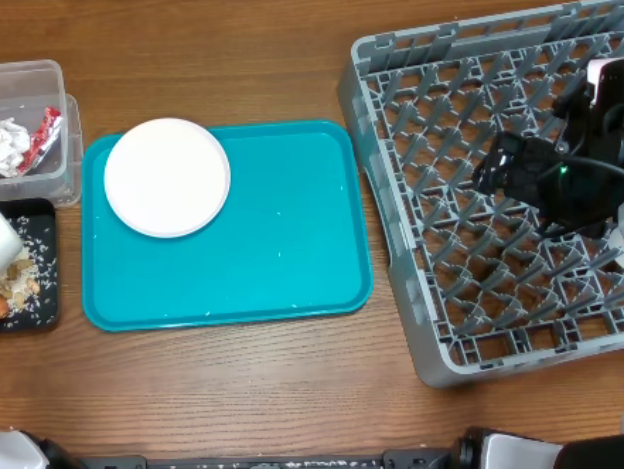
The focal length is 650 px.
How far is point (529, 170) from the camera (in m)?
0.65
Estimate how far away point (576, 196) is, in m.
0.59
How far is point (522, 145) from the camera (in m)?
0.65
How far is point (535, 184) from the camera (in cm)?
64.6
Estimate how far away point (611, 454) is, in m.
0.42
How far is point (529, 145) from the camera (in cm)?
64.6
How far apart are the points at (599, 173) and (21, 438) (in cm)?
60.0
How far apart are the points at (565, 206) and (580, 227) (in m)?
0.05
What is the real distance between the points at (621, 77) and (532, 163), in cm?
11.7
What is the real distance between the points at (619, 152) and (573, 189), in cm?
11.1
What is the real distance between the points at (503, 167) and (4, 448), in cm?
57.2
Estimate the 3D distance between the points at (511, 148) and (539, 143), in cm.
2.7
